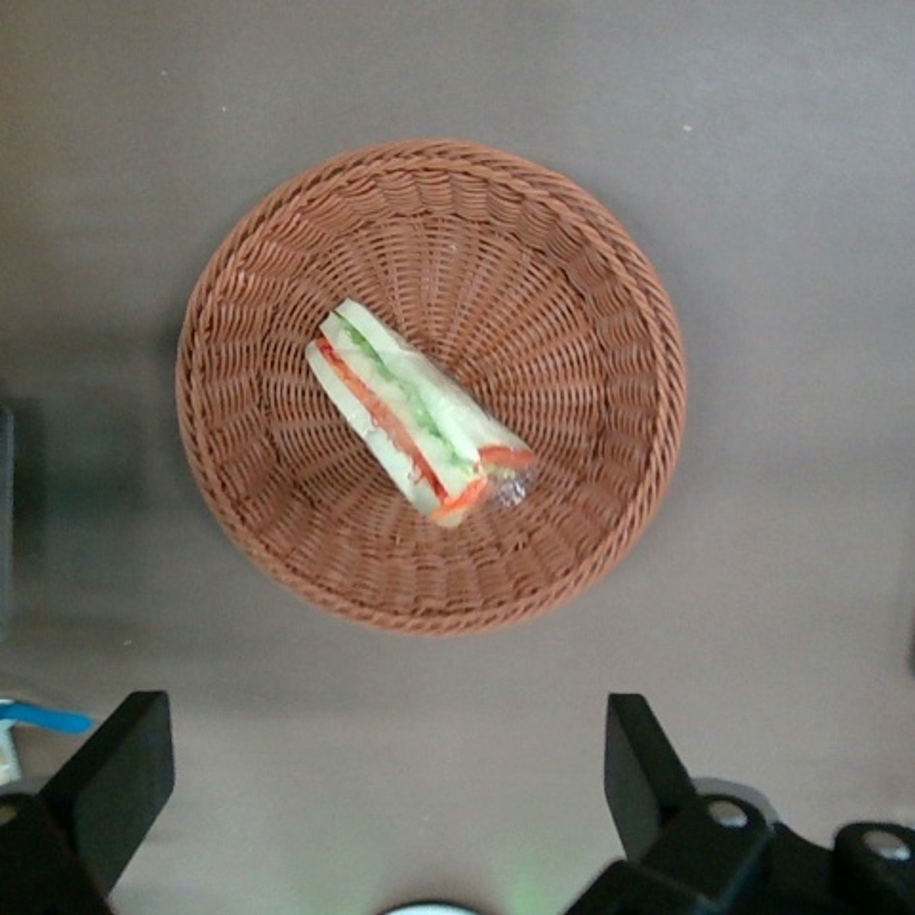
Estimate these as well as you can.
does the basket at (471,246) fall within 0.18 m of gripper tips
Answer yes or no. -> no
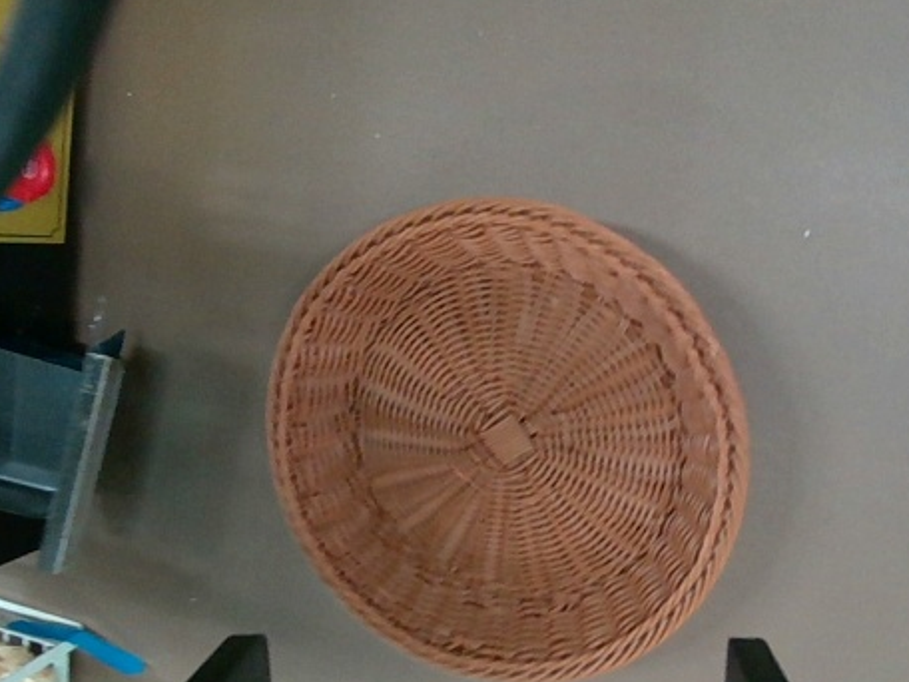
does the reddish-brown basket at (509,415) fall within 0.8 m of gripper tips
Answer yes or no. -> yes
